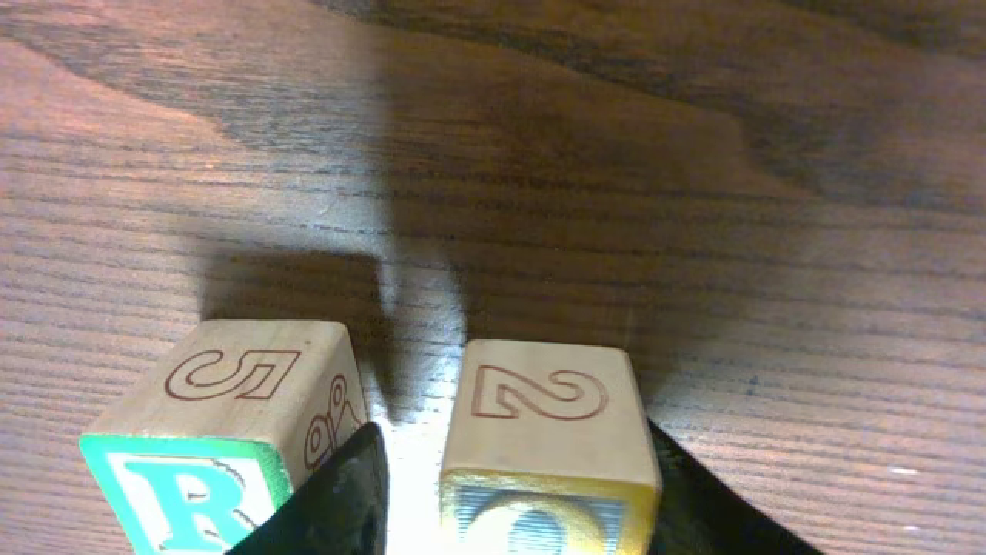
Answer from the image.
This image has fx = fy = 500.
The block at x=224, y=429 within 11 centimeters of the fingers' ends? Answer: Yep.
